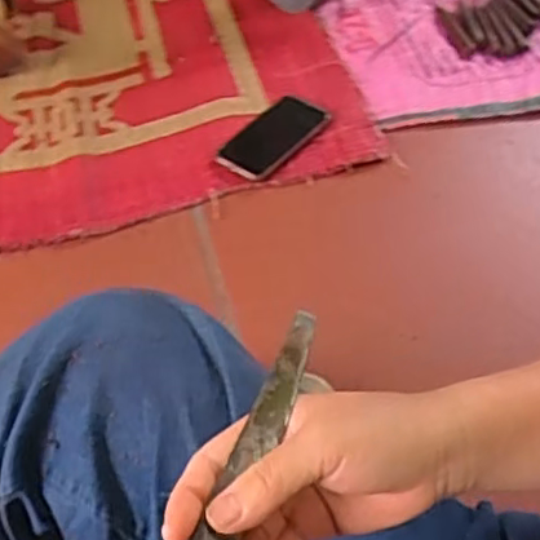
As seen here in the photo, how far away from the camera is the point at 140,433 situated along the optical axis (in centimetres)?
44.0

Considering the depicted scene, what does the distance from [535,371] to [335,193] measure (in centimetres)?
52.9

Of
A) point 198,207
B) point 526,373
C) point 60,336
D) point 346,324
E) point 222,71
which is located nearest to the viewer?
point 526,373

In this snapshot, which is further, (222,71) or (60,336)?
(222,71)

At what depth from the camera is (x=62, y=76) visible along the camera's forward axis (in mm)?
1026

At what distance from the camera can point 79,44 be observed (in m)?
1.081

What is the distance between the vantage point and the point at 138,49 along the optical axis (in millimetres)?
1065

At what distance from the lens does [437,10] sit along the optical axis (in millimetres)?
1103

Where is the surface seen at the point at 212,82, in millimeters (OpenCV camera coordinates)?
(-76, -250, 1010)

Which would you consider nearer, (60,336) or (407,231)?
(60,336)

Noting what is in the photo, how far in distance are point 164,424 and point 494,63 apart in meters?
0.781

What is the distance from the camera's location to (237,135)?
0.939m

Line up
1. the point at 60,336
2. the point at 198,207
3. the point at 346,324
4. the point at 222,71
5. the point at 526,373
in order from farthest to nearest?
1. the point at 222,71
2. the point at 198,207
3. the point at 346,324
4. the point at 60,336
5. the point at 526,373

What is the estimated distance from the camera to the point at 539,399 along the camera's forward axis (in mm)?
373

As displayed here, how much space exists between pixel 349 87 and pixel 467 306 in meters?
0.368

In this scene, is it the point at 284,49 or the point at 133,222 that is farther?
the point at 284,49

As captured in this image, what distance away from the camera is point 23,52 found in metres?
1.015

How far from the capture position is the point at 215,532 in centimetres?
33.1

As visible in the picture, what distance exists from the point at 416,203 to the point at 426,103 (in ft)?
0.569

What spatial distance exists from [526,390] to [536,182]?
57.6 cm

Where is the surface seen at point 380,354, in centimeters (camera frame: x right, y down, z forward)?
(10.9, 8.3, 76.8)

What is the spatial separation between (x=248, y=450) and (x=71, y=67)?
0.816 metres

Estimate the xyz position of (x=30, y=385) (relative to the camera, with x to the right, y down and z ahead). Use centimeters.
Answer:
(-13.8, 6.6, 44.7)
